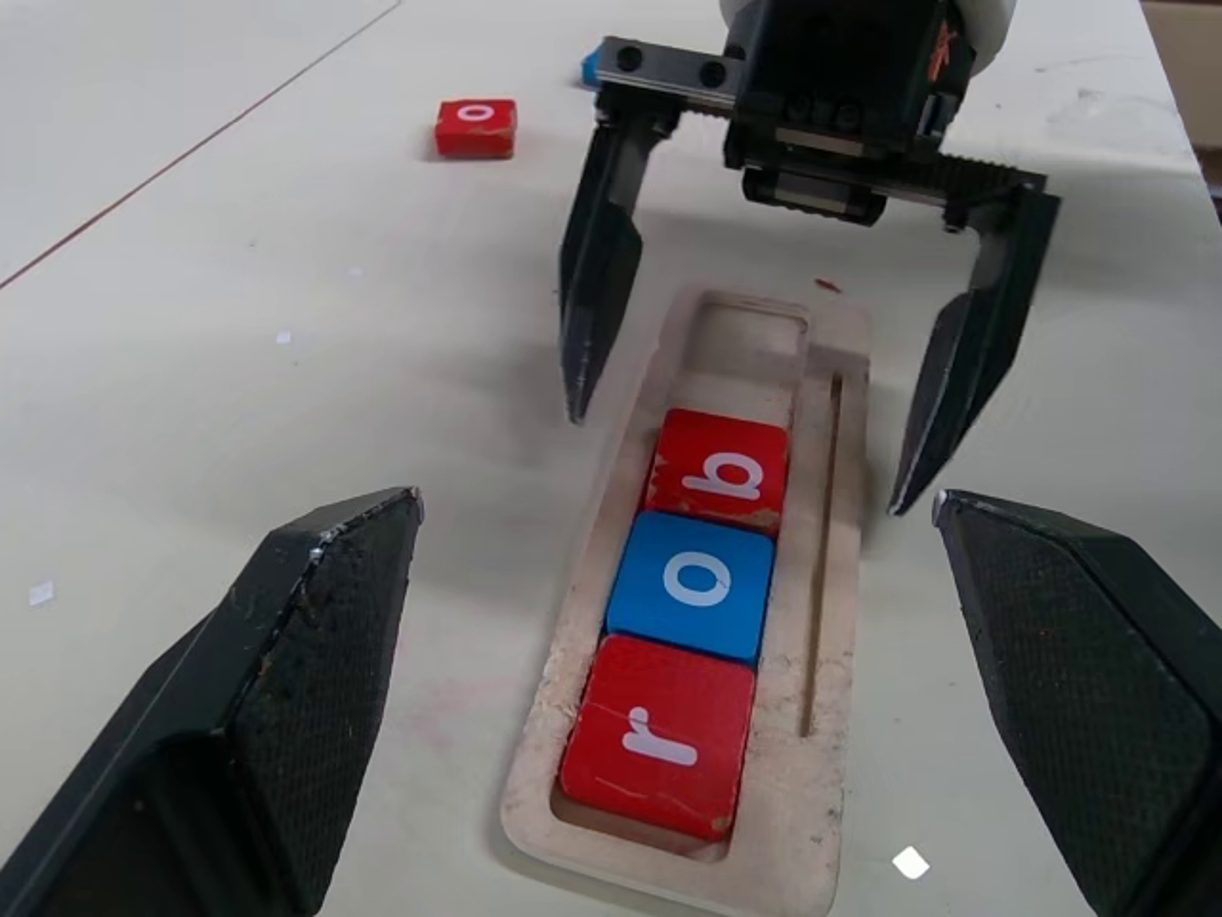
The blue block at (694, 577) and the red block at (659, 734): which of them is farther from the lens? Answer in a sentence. Measured from the camera, the farther of the blue block at (694, 577) and the red block at (659, 734) is the blue block.
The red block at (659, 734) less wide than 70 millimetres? yep
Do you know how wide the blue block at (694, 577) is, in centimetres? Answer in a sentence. The breadth of the blue block at (694, 577) is about 3.1 centimetres.
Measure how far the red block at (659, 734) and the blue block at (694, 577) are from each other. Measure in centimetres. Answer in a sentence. The straight-line distance between the red block at (659, 734) and the blue block at (694, 577) is 3.4 centimetres.
